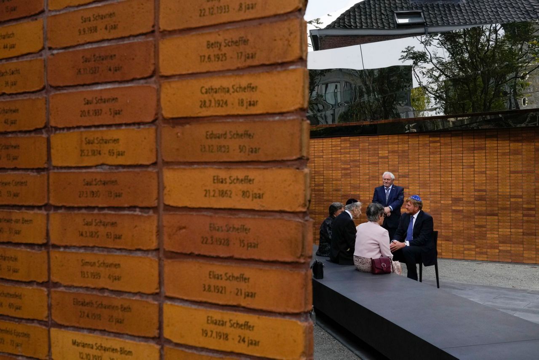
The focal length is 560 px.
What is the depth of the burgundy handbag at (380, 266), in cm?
762.9
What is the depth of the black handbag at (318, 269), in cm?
743.8
